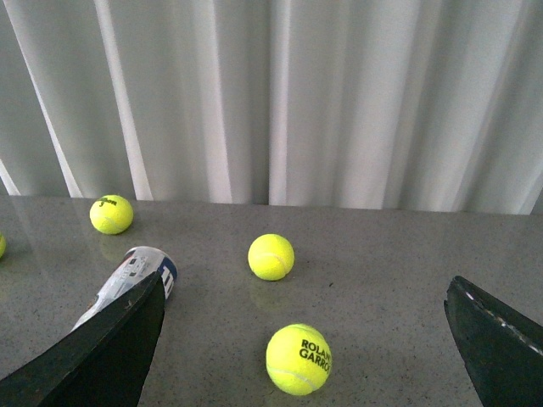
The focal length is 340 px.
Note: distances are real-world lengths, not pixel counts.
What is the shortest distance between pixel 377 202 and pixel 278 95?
298 mm

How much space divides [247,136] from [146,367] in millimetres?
587

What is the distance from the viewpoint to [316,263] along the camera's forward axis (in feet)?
1.786

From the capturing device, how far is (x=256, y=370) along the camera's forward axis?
375 mm

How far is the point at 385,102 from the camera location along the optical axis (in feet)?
1.910

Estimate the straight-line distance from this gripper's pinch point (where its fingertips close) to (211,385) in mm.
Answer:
317

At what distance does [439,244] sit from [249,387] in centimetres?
41.6

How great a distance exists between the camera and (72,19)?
57.0 centimetres

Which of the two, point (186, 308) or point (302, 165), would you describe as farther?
point (302, 165)

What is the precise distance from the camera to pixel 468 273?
0.525 m

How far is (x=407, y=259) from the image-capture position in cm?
55.4

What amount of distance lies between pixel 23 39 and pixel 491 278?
845 mm

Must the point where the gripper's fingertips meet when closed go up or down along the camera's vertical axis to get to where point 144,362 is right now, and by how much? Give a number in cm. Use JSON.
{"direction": "down", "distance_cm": 1.9}

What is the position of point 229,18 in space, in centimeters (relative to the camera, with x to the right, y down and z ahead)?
(-6.7, -29.8, 52.7)

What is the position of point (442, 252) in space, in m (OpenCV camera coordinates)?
(0.291, 0.076, 0.573)

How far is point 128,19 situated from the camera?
1.784ft

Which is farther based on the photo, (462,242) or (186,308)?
(462,242)

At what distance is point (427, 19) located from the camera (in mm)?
526

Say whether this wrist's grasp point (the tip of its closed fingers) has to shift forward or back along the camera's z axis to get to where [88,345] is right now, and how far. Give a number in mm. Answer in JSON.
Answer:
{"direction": "back", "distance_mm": 31}

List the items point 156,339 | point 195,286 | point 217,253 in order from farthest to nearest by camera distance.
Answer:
point 217,253 → point 195,286 → point 156,339

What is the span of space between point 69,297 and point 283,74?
0.472 metres

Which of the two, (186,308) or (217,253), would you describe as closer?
(186,308)

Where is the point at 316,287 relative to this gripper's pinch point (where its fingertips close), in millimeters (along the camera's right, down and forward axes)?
(57, 95, 394)

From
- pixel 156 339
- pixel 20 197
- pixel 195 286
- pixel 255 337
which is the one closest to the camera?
pixel 156 339

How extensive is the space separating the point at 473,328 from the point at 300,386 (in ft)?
0.909

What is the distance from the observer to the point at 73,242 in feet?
1.932

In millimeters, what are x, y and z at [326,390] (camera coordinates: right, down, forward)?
(57, 193, 354)
